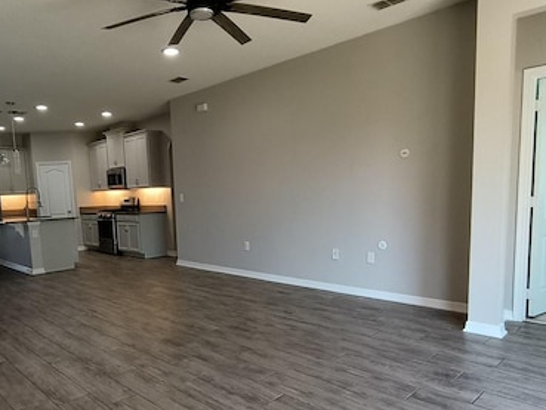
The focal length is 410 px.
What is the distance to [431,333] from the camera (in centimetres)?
360

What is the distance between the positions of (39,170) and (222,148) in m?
5.58

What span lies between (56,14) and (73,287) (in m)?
3.44

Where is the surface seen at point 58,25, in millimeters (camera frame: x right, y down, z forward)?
(-2008, -1647, 3800)

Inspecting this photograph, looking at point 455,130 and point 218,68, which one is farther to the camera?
point 218,68

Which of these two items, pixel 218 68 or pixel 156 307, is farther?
pixel 218 68

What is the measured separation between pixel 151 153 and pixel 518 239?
635 centimetres

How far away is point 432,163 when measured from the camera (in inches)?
171

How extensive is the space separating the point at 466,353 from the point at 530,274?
49.8 inches

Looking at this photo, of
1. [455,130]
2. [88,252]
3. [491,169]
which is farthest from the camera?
[88,252]

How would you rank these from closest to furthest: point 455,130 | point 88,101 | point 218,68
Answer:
point 455,130, point 218,68, point 88,101

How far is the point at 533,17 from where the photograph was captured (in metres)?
3.84

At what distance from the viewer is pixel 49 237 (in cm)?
650

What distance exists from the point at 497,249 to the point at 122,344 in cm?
320

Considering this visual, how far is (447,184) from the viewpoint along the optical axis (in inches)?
168

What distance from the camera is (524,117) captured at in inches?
153

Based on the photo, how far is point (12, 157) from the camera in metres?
9.11

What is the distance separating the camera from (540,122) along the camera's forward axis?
3928mm

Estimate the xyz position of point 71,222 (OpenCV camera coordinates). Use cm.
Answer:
(-350, 31, 678)

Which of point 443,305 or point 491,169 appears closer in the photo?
point 491,169

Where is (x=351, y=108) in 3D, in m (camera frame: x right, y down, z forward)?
(0.84, -1.05, 4.91)

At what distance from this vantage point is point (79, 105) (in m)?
7.00

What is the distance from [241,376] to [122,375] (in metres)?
0.85
